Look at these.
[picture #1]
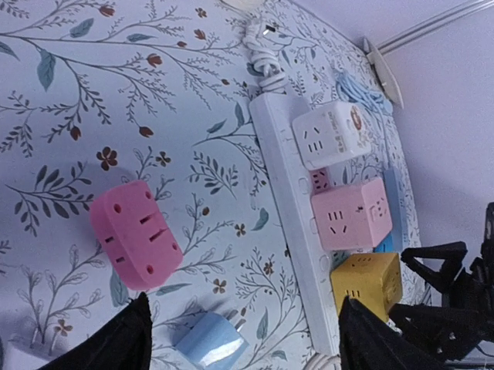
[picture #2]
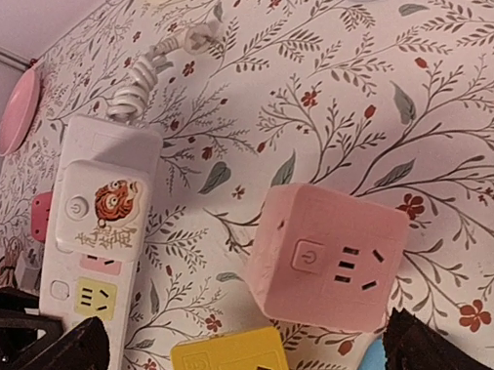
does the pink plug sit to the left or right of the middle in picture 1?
left
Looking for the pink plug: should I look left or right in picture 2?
right
